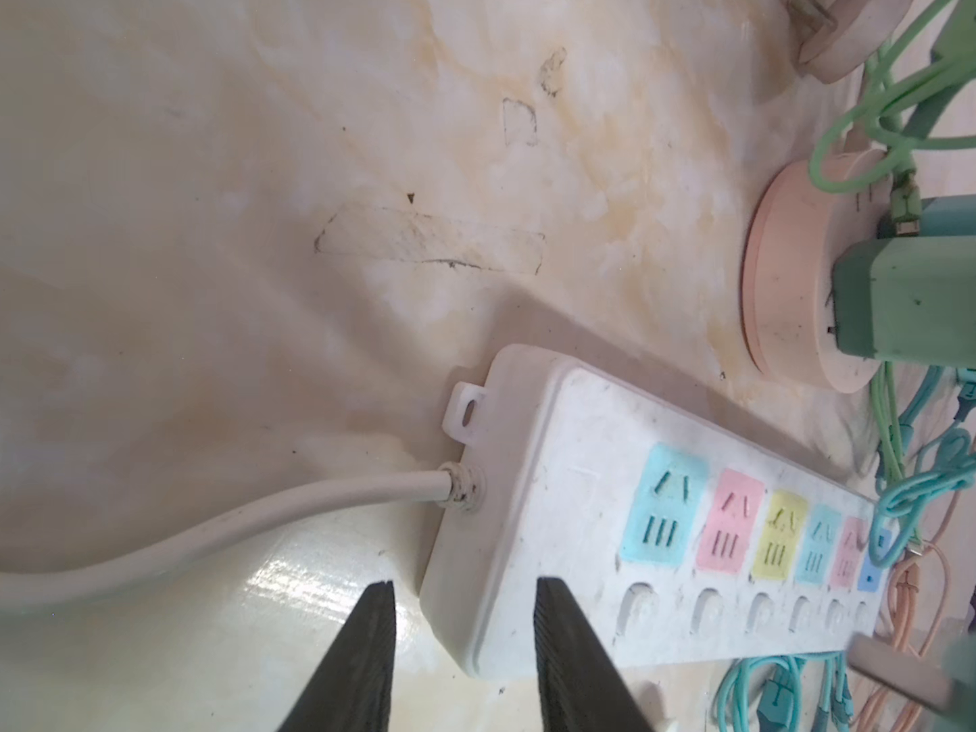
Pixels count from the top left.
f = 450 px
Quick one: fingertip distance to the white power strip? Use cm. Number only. 10.5
